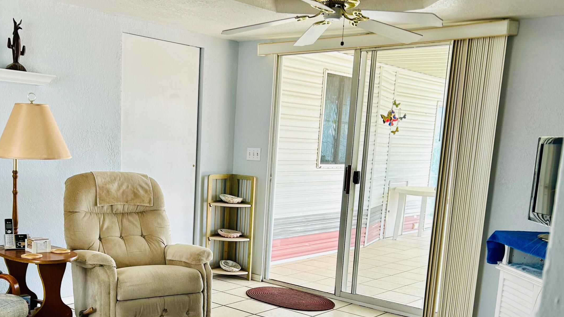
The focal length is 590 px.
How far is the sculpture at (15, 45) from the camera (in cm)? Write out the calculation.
Opposite edges: (16, 21), (12, 70)
True size ≈ 31.5 cm
Size in the image = √((16 - 12)² + (70 - 21)²) = 49 px
Depth = focal length × true size / size in the image = 590 × 31.5 / 49 = 379.3 cm
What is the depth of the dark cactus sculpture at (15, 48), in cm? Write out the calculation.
Opposite edges: (16, 21), (12, 69)
True size ≈ 31.6 cm
Size in the image = √((16 - 12)² + (69 - 21)²) = 48 px
Depth = focal length × true size / size in the image = 590 × 31.6 / 48 = 388.4 cm
